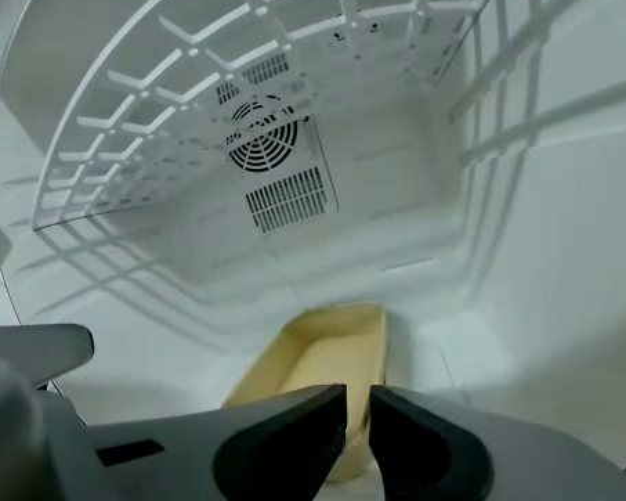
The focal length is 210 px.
measured depth of the fan vent at (267, 140) (centimetres) ... 22
the spot at pixel (207, 323)–the fan vent at (267, 140) distance (centimetres) ... 26
the spot at pixel (362, 255) depth value (centimetres) ... 22
estimated depth of the spot at pixel (386, 234) (centimetres) ... 21
the spot at pixel (406, 276) z-depth (centimetres) ... 21
